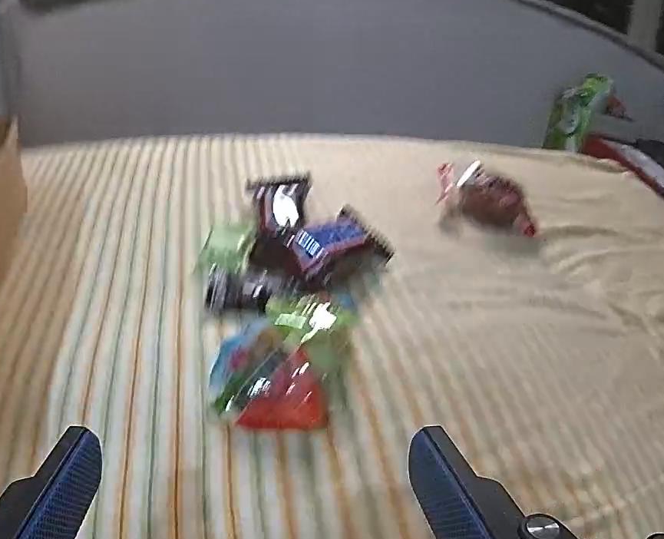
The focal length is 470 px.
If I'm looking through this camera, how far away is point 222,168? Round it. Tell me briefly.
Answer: Somewhere near 13 in.
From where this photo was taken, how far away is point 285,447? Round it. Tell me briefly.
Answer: Close to 6 in.
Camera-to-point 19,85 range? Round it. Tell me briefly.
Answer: 24 in from the camera.
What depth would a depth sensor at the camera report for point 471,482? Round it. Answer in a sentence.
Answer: I'd estimate 3 in.
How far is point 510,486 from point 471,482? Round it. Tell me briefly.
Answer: About 4 in apart.
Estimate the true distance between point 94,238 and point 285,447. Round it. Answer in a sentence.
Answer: My estimate is 7 in.
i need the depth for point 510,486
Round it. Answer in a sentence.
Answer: Its depth is about 6 in.
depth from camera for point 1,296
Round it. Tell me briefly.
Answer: Looks like 8 in.
